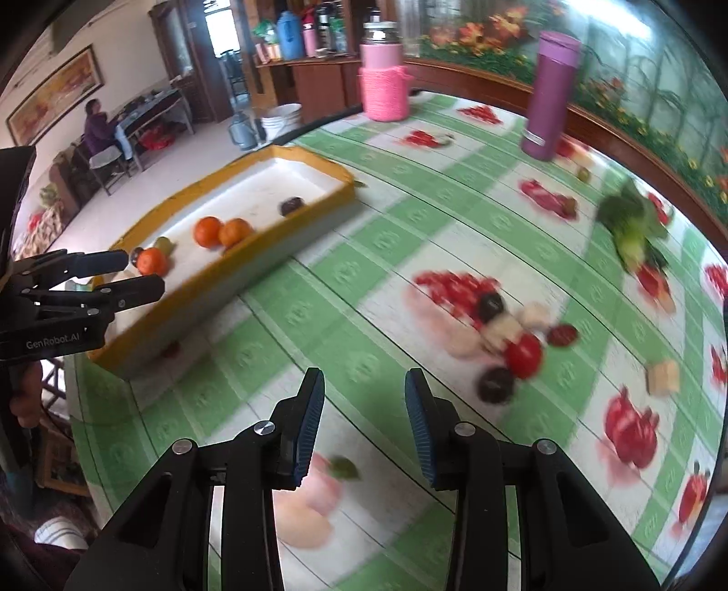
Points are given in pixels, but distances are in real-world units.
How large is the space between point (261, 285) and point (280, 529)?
0.195m

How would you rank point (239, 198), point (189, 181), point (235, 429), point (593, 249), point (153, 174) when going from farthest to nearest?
1. point (153, 174)
2. point (189, 181)
3. point (239, 198)
4. point (593, 249)
5. point (235, 429)

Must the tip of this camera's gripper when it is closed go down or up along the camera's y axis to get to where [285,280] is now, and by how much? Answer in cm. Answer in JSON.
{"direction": "up", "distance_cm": 5.6}

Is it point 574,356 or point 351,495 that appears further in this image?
point 574,356

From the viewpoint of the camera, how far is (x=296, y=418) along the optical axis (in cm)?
8.5

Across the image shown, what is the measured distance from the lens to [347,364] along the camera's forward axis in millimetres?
192

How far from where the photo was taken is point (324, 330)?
20.7 centimetres

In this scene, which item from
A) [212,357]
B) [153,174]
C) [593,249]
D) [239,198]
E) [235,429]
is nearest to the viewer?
[235,429]

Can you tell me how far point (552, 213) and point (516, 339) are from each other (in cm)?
20.7

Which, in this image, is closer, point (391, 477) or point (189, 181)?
point (391, 477)

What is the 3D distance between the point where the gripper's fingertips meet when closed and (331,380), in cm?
6.3

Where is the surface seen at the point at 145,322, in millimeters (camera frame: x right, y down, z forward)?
(-164, 15, 166)

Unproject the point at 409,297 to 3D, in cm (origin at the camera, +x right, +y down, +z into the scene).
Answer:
(3.7, -0.5, 21.6)

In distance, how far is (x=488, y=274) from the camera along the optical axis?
0.221 m

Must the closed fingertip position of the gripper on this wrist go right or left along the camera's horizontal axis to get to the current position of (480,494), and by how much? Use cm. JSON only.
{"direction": "right", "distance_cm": 2.7}

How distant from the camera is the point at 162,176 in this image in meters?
2.070

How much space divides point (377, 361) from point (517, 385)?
4.07 inches

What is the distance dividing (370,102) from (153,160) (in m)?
3.625

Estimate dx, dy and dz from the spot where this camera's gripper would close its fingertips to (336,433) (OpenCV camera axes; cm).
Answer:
(-1.7, 4.7, 3.6)

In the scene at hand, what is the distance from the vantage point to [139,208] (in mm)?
1809

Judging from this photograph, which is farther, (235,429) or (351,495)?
(235,429)

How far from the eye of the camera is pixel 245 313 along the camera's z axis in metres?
0.220

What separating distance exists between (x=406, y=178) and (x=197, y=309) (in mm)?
261

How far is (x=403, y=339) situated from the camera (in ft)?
0.650

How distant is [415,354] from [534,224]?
0.202 m

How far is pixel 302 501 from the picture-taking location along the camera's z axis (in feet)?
0.464

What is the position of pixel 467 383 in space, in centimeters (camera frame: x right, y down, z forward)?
(7.2, 5.5, 17.7)
